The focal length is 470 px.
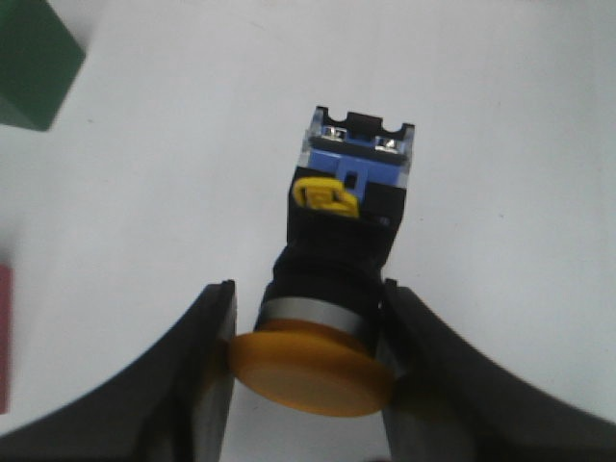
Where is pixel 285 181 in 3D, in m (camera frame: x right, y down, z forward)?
(-0.011, -0.013, 0.213)

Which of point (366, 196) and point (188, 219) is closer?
point (366, 196)

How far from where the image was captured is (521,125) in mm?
214

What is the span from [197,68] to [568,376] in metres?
0.213

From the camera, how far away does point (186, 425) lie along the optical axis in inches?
3.01

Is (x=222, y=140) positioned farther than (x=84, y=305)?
Yes

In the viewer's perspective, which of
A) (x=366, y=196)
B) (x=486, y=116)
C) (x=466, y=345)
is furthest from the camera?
(x=486, y=116)

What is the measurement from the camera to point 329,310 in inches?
4.14

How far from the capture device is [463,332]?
7.13 inches

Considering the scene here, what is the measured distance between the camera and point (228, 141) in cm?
22.4

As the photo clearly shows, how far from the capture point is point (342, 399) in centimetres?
10.4

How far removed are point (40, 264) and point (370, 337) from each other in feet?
0.531

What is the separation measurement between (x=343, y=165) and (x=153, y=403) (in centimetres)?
7.7

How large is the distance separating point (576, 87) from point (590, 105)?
0.037 feet

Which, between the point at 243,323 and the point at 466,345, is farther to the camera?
the point at 243,323

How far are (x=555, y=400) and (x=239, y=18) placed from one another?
0.783 feet

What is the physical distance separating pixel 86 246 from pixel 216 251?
5.8 cm

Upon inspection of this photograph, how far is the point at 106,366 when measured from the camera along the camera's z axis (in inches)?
7.36

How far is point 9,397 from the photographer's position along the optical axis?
18.5 cm

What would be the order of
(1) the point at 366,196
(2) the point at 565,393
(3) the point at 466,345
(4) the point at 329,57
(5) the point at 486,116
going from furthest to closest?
(4) the point at 329,57
(5) the point at 486,116
(2) the point at 565,393
(1) the point at 366,196
(3) the point at 466,345

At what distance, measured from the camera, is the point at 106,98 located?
0.783 ft

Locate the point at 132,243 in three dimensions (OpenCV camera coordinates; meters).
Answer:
(-0.077, 0.015, 0.207)

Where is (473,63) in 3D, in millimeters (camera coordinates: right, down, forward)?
(80, -71, 231)
